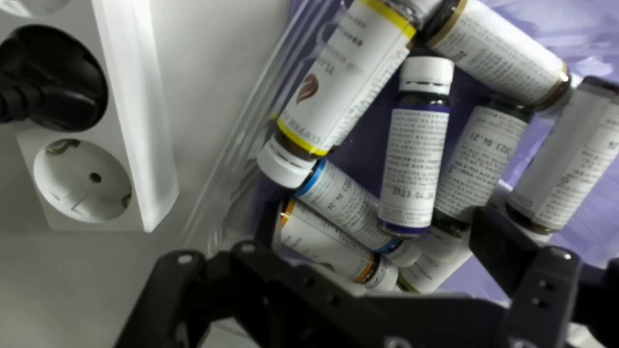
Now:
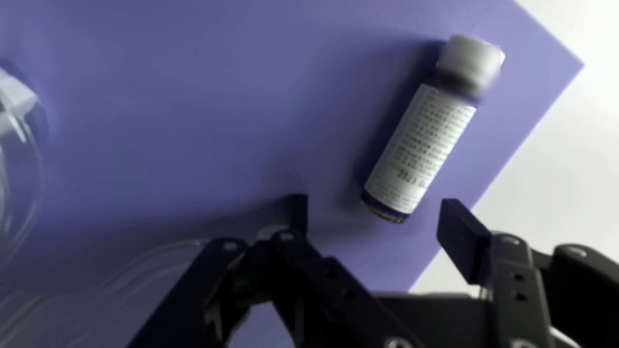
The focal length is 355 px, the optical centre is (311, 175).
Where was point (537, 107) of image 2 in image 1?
out of view
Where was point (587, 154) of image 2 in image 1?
out of view
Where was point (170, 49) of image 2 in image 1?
out of view
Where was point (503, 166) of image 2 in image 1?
out of view
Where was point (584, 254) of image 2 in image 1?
on the gripper
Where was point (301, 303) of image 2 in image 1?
on the gripper
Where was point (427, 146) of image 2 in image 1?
moved
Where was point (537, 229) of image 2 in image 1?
out of view
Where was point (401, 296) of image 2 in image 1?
on the gripper
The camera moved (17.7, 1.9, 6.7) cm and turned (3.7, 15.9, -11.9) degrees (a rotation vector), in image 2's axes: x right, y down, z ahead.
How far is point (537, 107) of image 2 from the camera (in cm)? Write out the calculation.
Match in image 1: out of view, so can't triangulate
Depth ≈ 16.5 cm
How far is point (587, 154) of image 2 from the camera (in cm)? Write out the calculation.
Match in image 1: out of view, so can't triangulate
Depth ≈ 18.0 cm
